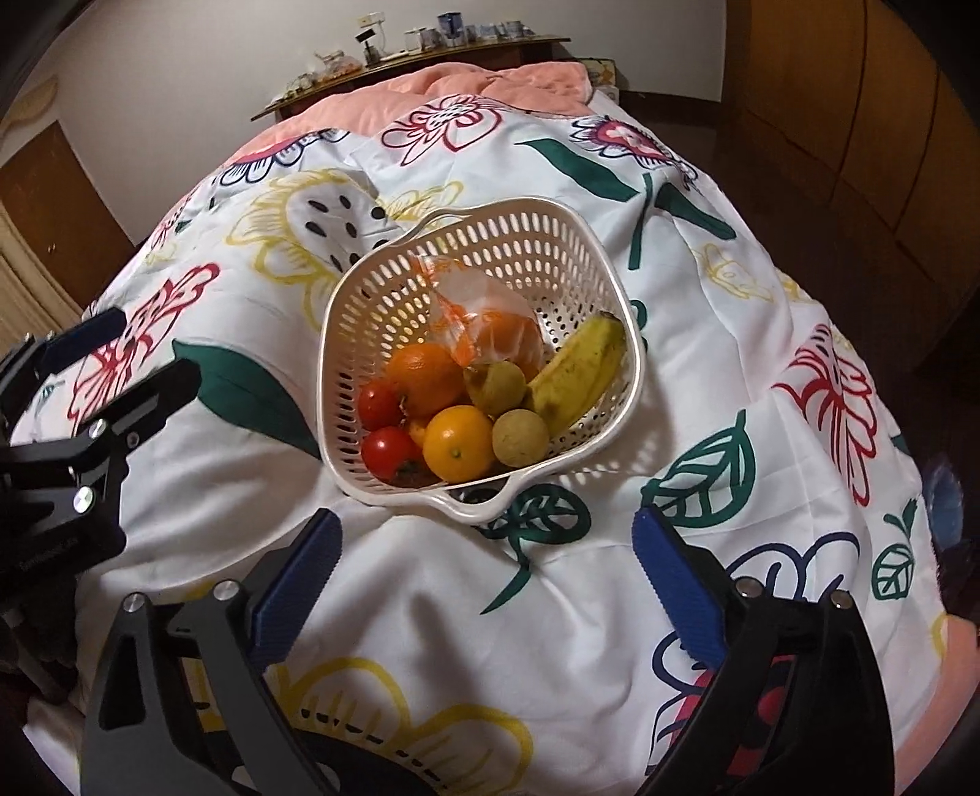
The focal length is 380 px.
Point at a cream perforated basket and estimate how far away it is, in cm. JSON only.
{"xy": [536, 244], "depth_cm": 22.9}
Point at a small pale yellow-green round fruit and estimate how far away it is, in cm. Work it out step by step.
Position in the image: (522, 438)
Opposite edges: (492, 442), (548, 433)
Size in pixels = sqrt((548 - 492)^2 + (442 - 433)^2) = 57 px
Physical size ≈ 2.5 cm
Distance = focal length * physical size / size in pixels = 380 * 2.5 / 57 = 16.7 cm
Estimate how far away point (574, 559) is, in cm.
16.4
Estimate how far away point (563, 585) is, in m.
0.160
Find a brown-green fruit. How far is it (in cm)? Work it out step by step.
Position in the image: (498, 385)
Opposite edges: (468, 393), (526, 385)
Size in pixels = sqrt((526 - 468)^2 + (393 - 385)^2) = 59 px
Physical size ≈ 2.8 cm
Distance = focal length * physical size / size in pixels = 380 * 2.8 / 59 = 18.0 cm
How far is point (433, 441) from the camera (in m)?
0.175
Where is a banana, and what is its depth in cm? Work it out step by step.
Position in the image: (573, 382)
Opposite edges: (556, 354), (603, 393)
Size in pixels = sqrt((603 - 556)^2 + (393 - 354)^2) = 61 px
Physical size ≈ 2.7 cm
Distance = focal length * physical size / size in pixels = 380 * 2.7 / 61 = 16.8 cm
